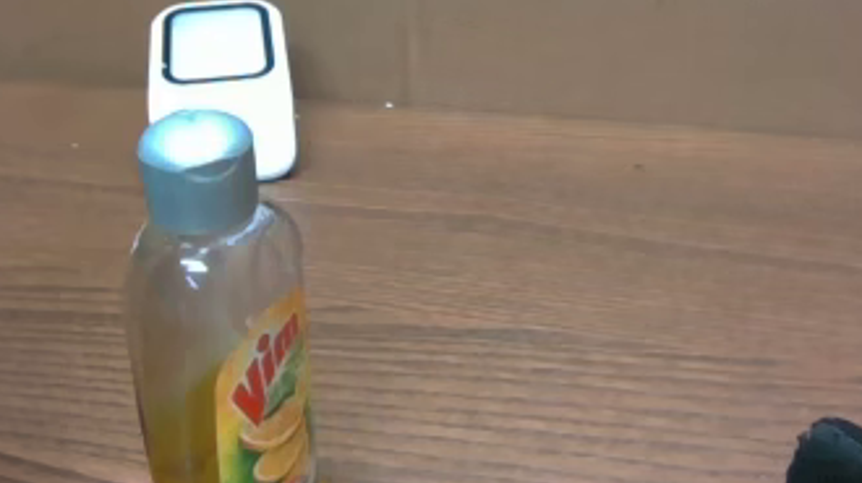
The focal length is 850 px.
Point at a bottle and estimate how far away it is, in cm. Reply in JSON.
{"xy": [218, 311], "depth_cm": 23.3}
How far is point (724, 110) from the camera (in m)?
0.596
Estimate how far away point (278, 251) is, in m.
0.240
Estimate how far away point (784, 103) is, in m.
0.583
